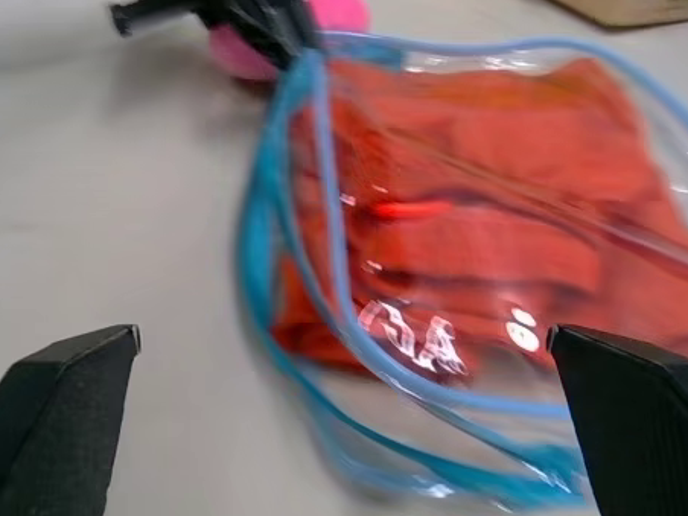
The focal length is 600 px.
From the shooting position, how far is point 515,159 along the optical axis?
26.9 centimetres

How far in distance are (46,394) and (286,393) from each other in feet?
0.450

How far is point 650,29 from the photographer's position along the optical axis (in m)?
0.485

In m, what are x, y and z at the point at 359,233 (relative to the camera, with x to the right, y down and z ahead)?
(0.005, -0.009, 0.222)

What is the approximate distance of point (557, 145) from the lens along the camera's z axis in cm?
28.2

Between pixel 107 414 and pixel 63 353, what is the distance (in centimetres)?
1.2

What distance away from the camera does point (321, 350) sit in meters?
0.202

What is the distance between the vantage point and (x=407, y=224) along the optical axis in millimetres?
224

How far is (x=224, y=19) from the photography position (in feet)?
0.962

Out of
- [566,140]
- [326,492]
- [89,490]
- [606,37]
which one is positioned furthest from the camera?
[606,37]

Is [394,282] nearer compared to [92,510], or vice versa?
[92,510]

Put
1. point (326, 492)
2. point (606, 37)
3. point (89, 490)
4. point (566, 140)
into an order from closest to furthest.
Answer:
point (89, 490)
point (326, 492)
point (566, 140)
point (606, 37)

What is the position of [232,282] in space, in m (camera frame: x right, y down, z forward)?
(-0.045, 0.010, 0.238)

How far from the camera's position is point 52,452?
6.3cm

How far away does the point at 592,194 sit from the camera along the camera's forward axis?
0.259m

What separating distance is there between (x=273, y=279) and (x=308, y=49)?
0.407ft

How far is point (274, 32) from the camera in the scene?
0.916ft

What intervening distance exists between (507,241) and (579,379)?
136 millimetres

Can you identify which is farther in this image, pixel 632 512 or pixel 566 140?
pixel 566 140

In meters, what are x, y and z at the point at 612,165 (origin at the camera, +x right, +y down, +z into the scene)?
(0.118, -0.040, 0.277)

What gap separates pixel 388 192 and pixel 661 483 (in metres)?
0.171

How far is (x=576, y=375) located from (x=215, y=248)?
0.180 meters

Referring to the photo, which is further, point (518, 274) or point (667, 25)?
point (667, 25)
